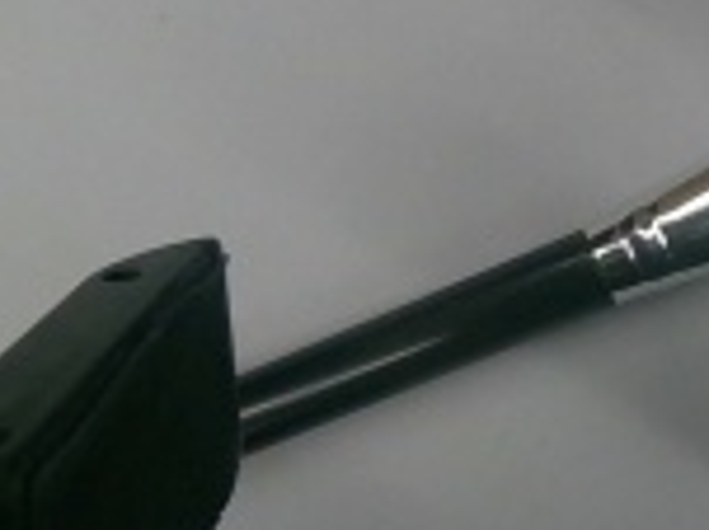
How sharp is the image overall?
The image is rather blurry and lacks fine detail.
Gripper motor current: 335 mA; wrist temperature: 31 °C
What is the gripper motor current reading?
The gripper motor current is 335 mA.
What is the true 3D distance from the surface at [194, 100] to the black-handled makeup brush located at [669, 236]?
0.076m
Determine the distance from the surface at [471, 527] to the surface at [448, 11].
0.077m
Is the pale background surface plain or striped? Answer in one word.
Plain
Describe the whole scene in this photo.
A slim object with a glossy black handle and a shiny silver metal section lies diagonally against a plain grey-white background. A dark, angular gripper part enters from the lower left and overlaps one end of the handle.
